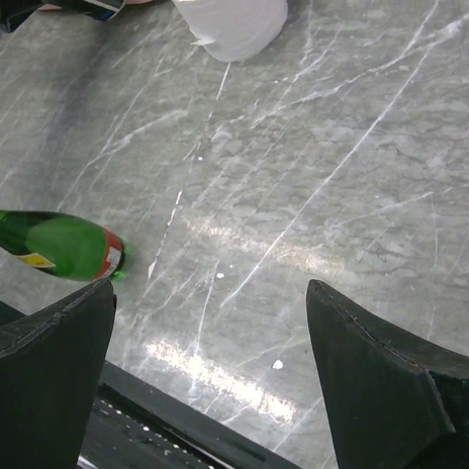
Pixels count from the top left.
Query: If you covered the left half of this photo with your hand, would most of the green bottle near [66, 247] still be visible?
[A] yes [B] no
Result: [B]
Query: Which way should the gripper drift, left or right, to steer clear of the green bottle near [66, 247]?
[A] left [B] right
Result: [B]
